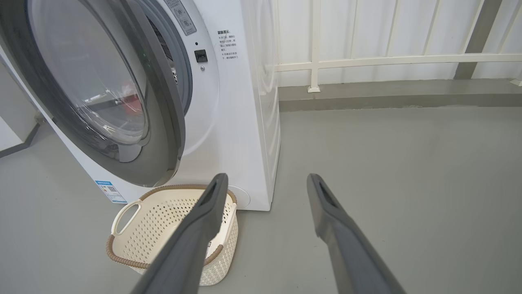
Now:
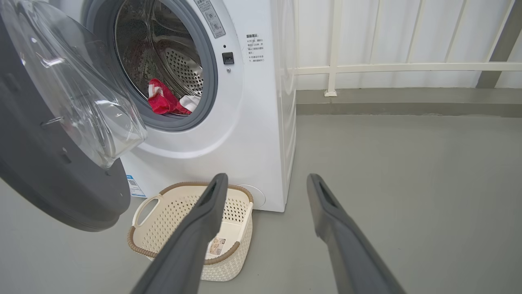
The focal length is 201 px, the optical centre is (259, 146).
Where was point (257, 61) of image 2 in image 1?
[231, 58]
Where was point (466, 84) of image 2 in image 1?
[444, 76]
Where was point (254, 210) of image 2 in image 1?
[239, 211]
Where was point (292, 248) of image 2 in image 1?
[279, 247]
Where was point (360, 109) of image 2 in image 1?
[343, 104]
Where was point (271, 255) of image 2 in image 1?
[257, 254]
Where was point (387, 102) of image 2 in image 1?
[369, 96]
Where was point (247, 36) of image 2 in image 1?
[218, 32]
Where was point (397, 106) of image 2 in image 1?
[379, 99]
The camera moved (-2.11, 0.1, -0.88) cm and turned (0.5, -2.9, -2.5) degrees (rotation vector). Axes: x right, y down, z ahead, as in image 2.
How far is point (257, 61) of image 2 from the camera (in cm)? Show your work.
In image 1: (231, 58)
Lens distortion: small
Corrected for the turn = (231, 58) rotated by (-0.5, 2.9, 2.5) degrees = (245, 60)
Disparity in x = 245 − 257 = -12 px
Pixels from centre = 245 − 259 = -14 px
Depth = (focal length × move right − pixels from centre × move ahead) ÷ disparity = (201 × (-2.11) − (-14) × (-0.88)) ÷ (-12) = (-424.11 − 12.32) ÷ (-12) = -436.43 ÷ (-12) = 36.4 cm
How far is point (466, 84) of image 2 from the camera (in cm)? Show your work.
In image 1: (444, 76)
Lens distortion: too large to triangulate
Depth ≈ 111.3 cm
